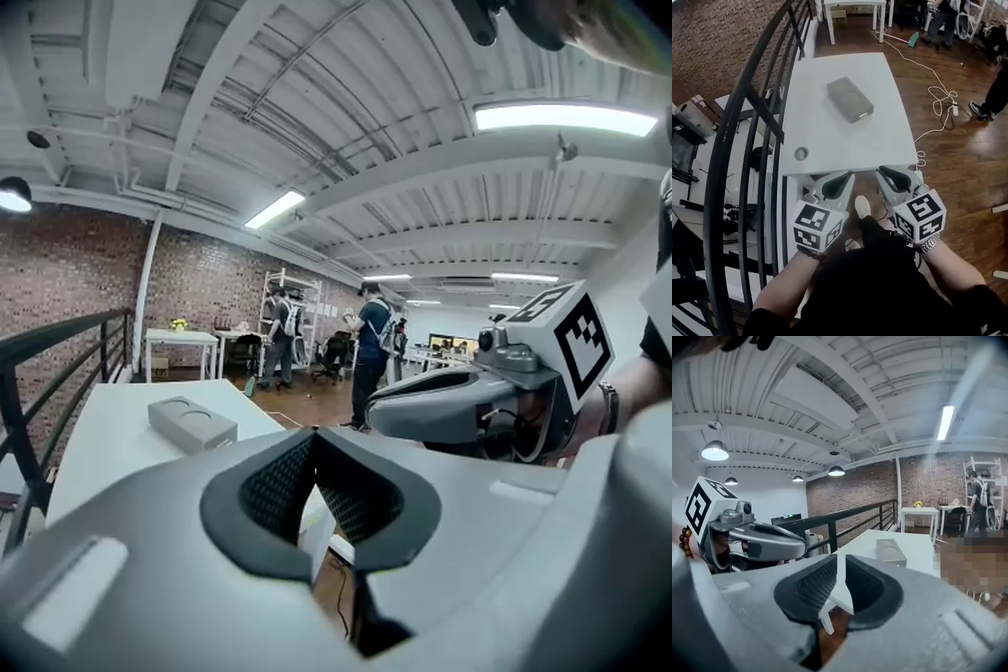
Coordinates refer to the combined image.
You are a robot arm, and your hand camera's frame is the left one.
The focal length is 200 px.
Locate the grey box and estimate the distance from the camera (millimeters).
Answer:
[193,424], 376 millimeters

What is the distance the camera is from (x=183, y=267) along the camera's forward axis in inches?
96.17

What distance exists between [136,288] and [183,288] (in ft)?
2.29

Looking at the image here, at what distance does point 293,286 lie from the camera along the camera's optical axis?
12.850 ft

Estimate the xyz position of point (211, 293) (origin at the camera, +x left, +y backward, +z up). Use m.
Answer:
(2.057, -2.885, 0.713)

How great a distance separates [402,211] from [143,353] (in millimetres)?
4441

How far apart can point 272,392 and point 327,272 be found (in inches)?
128.54

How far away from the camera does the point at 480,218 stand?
7.745 ft

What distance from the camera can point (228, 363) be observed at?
3.14 metres

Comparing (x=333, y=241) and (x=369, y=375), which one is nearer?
(x=369, y=375)

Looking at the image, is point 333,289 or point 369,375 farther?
point 333,289

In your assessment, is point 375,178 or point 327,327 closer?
point 375,178

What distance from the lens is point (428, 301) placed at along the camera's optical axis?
5502 millimetres

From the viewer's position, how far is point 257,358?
3.40 metres

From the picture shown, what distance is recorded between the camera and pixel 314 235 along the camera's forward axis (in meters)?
3.90

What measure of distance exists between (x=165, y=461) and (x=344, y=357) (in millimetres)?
3306

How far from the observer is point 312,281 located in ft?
14.85

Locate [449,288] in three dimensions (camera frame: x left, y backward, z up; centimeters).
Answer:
(-301.3, -486.0, 124.1)
